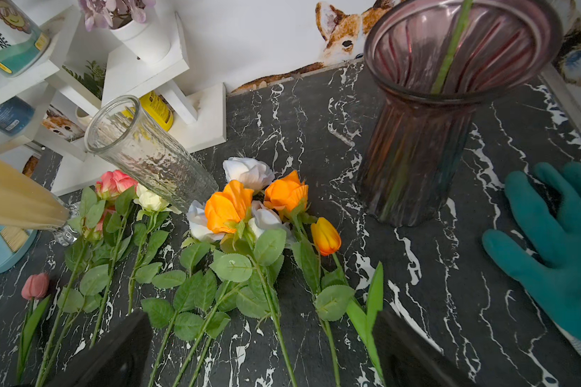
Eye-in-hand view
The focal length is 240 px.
If the camera wanted to lean toward the purple vase, which way would it lean, left or right?
A. left
B. right
B. right
Which thirds line would the purple vase have to cross the centre of the frame to reach: right or left?
A. left
B. right
A. left
